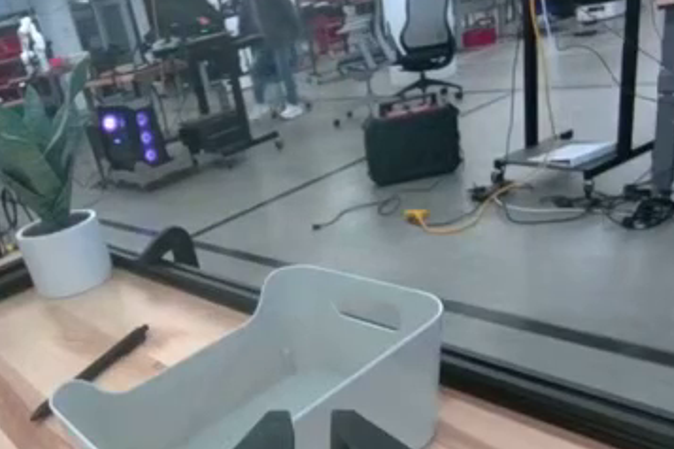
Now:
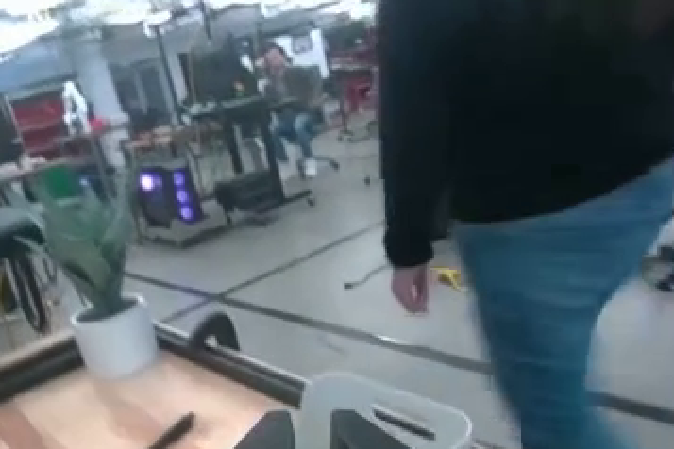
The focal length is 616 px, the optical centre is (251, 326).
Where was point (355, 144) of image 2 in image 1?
[324, 86]
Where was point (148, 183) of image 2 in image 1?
[110, 125]
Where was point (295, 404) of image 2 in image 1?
[253, 310]
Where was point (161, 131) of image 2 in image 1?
[123, 69]
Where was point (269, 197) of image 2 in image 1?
[236, 138]
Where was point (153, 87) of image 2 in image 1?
[115, 24]
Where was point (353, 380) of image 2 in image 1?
[313, 270]
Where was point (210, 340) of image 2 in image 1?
[167, 255]
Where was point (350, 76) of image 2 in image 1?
[319, 14]
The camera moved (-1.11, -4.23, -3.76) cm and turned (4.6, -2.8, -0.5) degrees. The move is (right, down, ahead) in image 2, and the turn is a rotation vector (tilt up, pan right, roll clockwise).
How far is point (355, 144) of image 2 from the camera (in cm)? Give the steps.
Match in image 1: (324, 86)
Lens distortion: small
Corrected for the turn = (324, 86) rotated by (-4.6, 2.8, 0.5) degrees = (354, 141)
Parallax in y = 141 - 144 = -3 px, too small to triangulate
Depth by eye ≈ 556.4 cm
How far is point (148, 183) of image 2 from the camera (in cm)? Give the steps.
Match in image 1: (110, 125)
Lens distortion: small
Corrected for the turn = (110, 125) rotated by (-4.6, 2.8, 0.5) degrees = (146, 179)
Parallax in y = 179 - 183 = -4 px, too small to triangulate
Depth by eye ≈ 516.2 cm
